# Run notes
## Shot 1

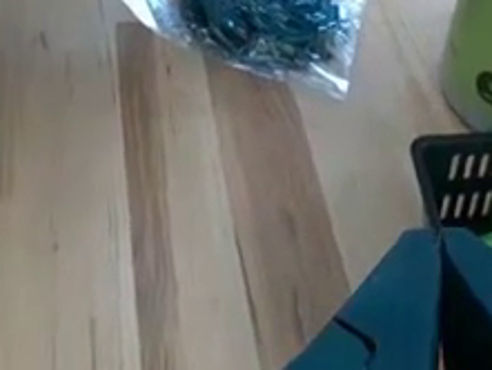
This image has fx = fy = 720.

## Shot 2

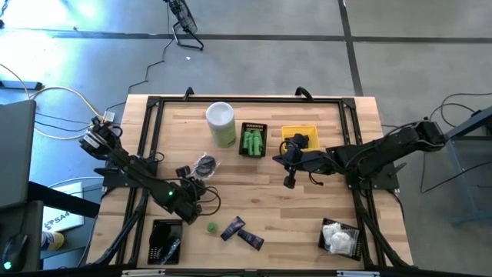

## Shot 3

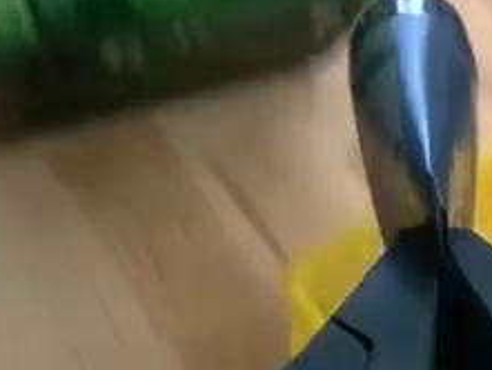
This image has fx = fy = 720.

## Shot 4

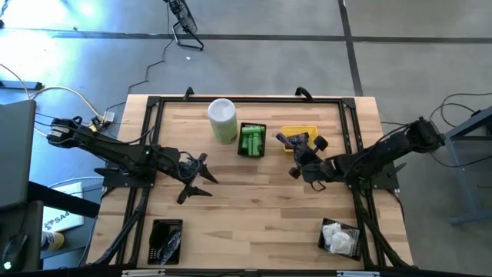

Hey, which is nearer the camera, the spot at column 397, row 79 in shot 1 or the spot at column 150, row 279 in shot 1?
spot at column 150, row 279 in shot 1
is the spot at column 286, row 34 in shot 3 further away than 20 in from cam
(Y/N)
N.
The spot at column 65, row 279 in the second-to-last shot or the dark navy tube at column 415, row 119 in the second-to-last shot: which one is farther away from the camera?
spot at column 65, row 279 in the second-to-last shot
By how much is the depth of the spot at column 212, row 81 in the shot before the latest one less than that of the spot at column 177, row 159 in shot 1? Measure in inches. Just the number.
3.8
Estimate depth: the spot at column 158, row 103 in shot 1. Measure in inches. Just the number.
14.9
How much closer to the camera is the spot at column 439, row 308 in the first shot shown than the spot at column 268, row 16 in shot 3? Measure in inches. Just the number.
6.1
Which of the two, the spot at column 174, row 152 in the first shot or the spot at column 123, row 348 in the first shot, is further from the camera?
spot at column 174, row 152 in the first shot
